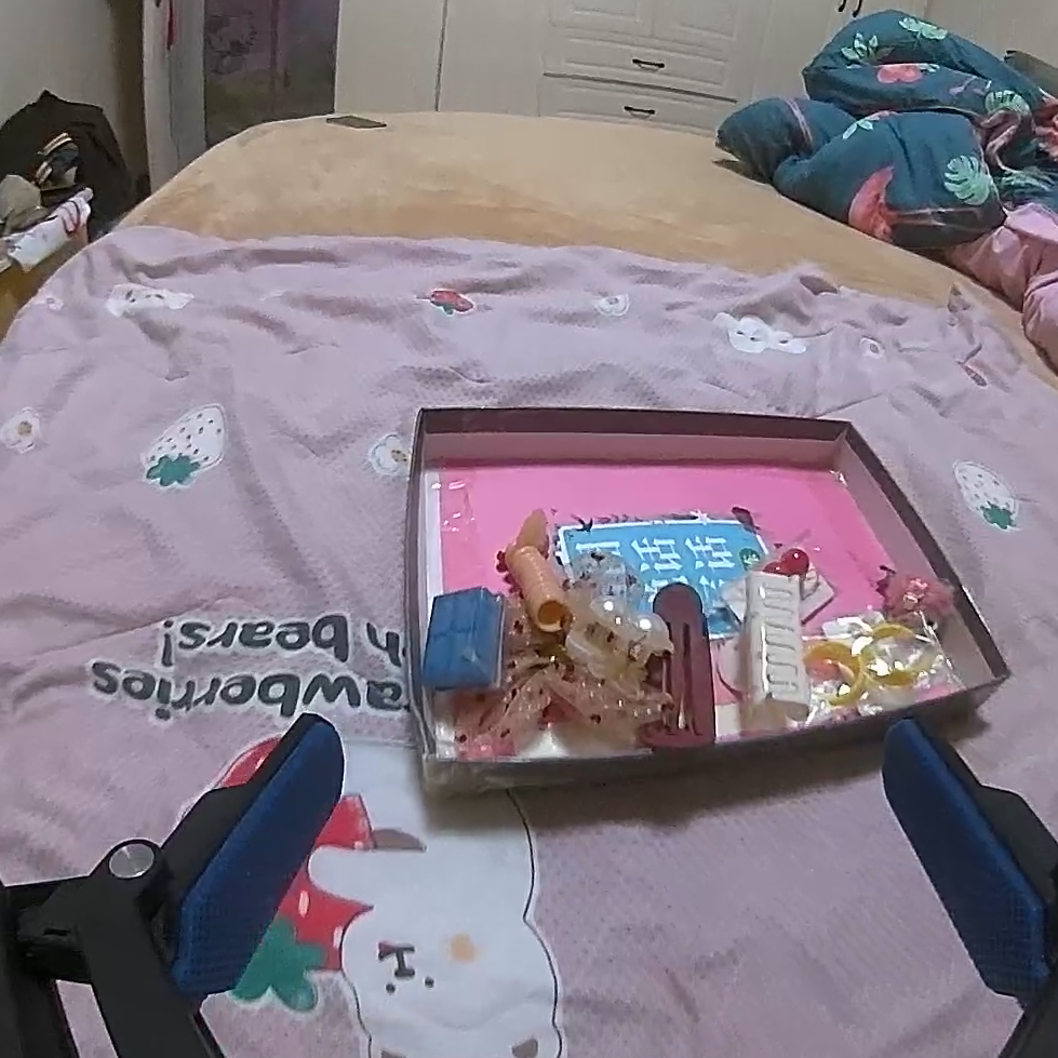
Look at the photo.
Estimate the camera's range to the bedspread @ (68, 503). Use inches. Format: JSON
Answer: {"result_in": 12.0}
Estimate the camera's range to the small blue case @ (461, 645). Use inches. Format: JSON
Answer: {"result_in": 10.8}
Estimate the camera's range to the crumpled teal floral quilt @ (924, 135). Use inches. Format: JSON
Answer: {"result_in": 38.3}
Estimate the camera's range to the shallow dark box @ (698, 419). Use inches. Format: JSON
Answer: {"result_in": 17.1}
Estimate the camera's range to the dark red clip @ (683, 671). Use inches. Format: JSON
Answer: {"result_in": 11.9}
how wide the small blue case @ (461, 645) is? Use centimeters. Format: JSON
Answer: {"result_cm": 3.4}
